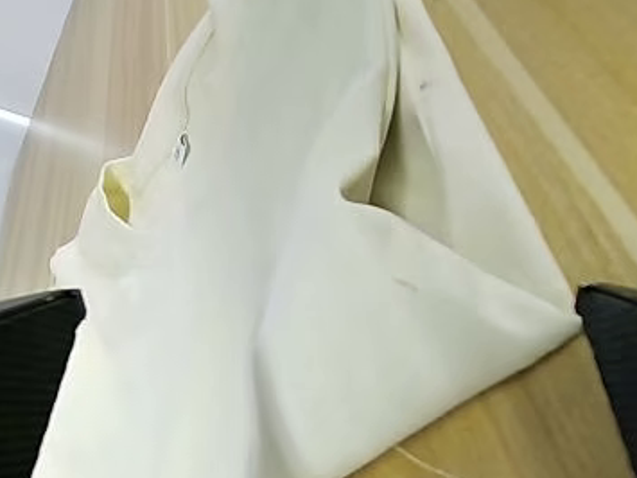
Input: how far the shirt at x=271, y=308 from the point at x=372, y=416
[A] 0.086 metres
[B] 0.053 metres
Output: [B] 0.053 metres
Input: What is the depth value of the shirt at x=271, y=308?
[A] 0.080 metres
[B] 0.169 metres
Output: [B] 0.169 metres
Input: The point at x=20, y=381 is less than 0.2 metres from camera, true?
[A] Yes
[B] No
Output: [A] Yes
